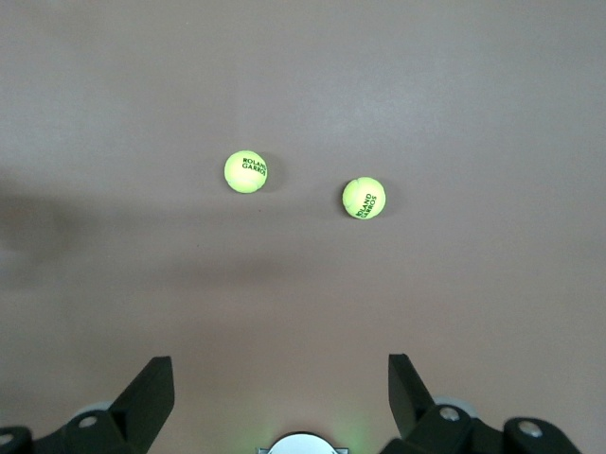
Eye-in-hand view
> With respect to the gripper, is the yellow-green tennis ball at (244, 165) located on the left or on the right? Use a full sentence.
Aligning the TCP with the yellow-green tennis ball at (244, 165) requires a shift to the left.
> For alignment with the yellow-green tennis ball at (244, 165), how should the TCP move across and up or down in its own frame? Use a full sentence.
To line the gripper up with the yellow-green tennis ball at (244, 165) in its own frame, it should move 78 millimeters to the left and 109 millimeters up.
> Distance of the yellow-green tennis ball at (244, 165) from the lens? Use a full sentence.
The photo places the yellow-green tennis ball at (244, 165) at a depth of 565 millimeters.
